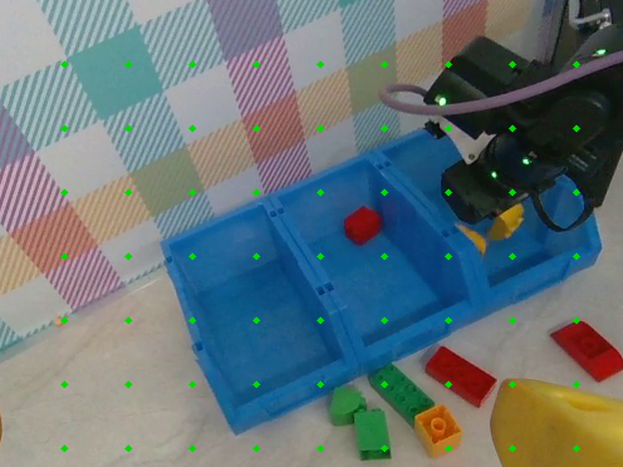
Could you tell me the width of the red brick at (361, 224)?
Around 5.3 cm.

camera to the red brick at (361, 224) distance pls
Around 68.0 cm.

